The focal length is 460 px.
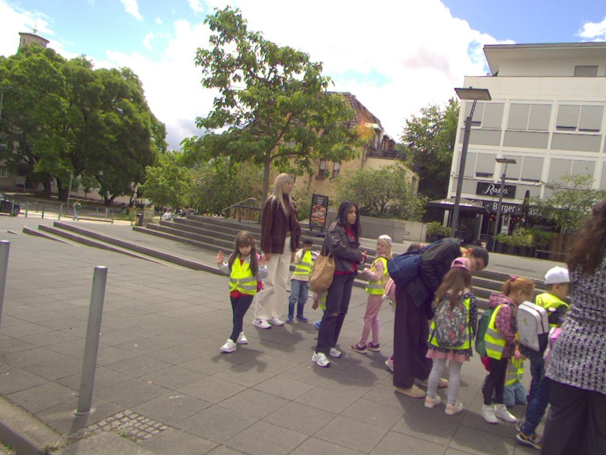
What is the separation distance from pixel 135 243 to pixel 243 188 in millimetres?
20987

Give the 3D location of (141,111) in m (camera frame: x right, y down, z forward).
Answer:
(-20.61, -14.28, 61.83)

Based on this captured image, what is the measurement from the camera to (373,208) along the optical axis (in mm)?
28779

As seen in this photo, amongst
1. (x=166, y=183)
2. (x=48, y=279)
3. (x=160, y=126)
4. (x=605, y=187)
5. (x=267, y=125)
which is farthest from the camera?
(x=160, y=126)

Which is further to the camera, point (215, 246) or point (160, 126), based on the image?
point (160, 126)

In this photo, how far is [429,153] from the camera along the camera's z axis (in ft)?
143

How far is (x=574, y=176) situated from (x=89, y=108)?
48.3m

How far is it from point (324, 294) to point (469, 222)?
90.9 ft

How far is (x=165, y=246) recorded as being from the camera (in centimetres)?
1272

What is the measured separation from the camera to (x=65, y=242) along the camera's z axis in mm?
13472

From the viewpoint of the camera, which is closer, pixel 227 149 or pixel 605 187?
pixel 227 149

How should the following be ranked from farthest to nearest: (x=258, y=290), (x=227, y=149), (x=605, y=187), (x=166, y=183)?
(x=166, y=183) > (x=605, y=187) > (x=227, y=149) > (x=258, y=290)

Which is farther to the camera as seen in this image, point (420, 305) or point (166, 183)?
point (166, 183)

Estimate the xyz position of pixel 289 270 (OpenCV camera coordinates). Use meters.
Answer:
(-0.16, 0.52, 5.83)

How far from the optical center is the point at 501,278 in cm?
871

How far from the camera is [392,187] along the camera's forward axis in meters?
27.8

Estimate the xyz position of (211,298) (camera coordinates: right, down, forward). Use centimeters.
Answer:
(-138, 106, 717)

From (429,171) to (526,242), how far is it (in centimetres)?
1940

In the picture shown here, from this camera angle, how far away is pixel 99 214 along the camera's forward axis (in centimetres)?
5199

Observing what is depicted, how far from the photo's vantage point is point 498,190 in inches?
1146

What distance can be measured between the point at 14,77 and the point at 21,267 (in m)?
47.4

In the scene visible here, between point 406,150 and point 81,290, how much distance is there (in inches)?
1477

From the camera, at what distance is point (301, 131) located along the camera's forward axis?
47.7 feet
